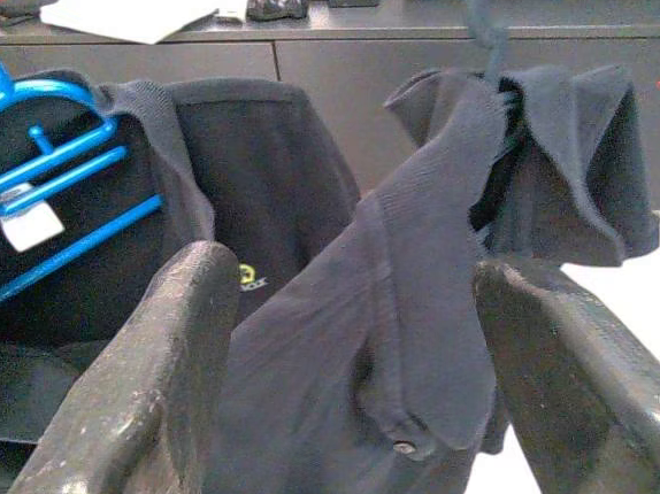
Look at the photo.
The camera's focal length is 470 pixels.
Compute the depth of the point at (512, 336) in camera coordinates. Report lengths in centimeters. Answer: Looks like 9 cm.
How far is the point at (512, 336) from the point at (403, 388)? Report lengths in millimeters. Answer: Roughly 127 mm.
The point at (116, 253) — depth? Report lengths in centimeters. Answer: Roughly 31 cm.
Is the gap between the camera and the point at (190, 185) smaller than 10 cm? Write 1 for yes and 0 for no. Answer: 0
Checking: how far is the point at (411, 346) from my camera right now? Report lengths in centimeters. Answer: Roughly 20 cm from the viewpoint.
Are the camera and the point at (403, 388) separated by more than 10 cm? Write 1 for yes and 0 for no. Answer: 1
